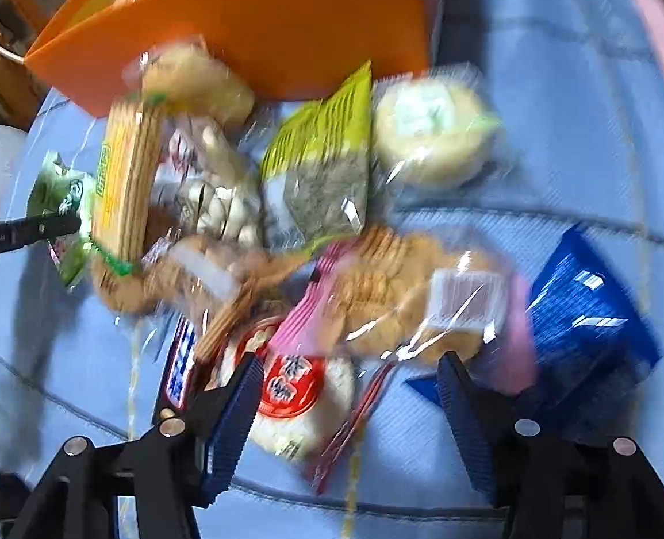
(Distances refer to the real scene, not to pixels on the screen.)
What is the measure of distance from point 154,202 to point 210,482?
153 mm

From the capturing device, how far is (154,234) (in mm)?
173

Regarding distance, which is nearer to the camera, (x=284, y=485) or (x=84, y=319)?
(x=284, y=485)

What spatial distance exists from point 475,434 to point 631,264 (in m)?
0.16

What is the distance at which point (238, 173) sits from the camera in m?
0.17

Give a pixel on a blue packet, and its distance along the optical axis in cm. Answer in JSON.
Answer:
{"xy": [586, 314], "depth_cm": 12.8}

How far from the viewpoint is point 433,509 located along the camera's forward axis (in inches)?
5.88

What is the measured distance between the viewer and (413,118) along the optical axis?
0.15 meters

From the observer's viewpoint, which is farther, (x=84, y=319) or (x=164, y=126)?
(x=84, y=319)

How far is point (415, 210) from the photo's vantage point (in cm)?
18.6

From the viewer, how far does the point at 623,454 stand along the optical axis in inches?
2.07

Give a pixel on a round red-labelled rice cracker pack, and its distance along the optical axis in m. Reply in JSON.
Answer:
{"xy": [293, 394], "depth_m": 0.160}

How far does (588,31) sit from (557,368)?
0.26 metres

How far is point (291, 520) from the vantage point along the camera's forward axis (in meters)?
0.16

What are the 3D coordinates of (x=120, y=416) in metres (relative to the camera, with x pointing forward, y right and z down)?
(0.206, -0.153, 0.105)

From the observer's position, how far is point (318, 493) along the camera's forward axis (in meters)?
0.17

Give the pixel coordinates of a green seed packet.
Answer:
[322,164]

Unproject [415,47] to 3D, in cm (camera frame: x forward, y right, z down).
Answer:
(14.9, 4.1, -11.1)

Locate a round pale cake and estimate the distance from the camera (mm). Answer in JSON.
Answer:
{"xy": [431, 130], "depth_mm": 151}

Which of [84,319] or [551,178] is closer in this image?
[551,178]

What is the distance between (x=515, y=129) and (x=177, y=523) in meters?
0.23
